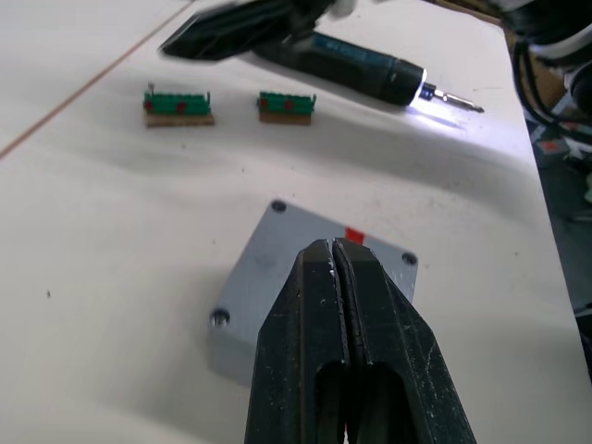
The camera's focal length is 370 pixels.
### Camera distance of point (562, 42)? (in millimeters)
254mm.

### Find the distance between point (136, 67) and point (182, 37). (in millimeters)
140mm.

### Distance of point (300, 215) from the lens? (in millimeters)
174mm.

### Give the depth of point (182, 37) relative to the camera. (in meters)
0.198m.

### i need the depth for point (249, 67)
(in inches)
13.7in.

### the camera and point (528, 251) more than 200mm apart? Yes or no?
Yes.

